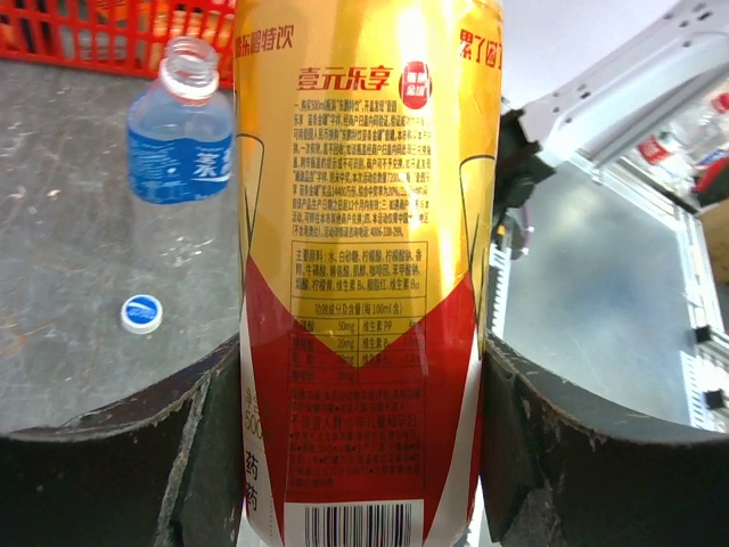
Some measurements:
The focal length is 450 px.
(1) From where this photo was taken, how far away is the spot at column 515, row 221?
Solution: Approximately 65.2 centimeters.
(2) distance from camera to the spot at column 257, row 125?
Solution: The spot at column 257, row 125 sits about 10.0 centimeters away.
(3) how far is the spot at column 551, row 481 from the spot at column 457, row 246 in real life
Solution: The distance is about 5.1 centimeters.
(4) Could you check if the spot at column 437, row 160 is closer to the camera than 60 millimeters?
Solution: Nope
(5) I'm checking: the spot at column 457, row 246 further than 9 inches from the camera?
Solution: Nope
